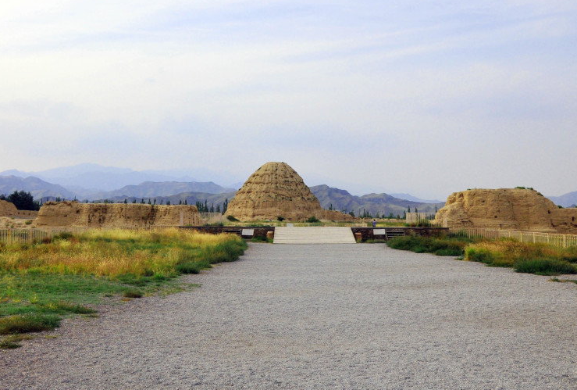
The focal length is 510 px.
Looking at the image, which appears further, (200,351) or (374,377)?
(200,351)

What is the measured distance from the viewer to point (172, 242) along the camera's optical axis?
2343cm

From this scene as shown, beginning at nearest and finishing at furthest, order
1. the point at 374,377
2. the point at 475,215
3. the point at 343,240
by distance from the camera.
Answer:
the point at 374,377
the point at 343,240
the point at 475,215

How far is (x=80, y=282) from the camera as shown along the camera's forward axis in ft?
37.0

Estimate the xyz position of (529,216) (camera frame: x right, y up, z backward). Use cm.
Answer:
(1785, -161, -3727)

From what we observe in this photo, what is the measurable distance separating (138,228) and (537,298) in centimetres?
2997

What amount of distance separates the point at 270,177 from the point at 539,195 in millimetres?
35158

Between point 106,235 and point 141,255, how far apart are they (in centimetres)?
1059

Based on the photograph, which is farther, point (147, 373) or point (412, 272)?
point (412, 272)

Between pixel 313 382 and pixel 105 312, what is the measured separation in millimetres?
4823

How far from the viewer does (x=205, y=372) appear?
5063mm

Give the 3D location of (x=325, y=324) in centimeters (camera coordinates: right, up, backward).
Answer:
(54, -191, -753)

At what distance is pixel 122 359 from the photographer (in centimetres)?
551

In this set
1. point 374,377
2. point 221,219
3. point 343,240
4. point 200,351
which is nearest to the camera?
point 374,377

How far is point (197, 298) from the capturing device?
995 cm

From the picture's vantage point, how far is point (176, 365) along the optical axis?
5.31 meters

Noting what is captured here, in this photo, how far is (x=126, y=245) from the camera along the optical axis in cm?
2123

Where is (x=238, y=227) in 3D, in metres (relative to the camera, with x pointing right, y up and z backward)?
(-3.33, -2.13, -33.91)

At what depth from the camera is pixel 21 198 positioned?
2705 inches

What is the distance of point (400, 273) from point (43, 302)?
9.56 meters

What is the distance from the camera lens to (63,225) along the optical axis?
1583 inches

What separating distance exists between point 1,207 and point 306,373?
1998 inches

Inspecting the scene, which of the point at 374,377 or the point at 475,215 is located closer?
the point at 374,377
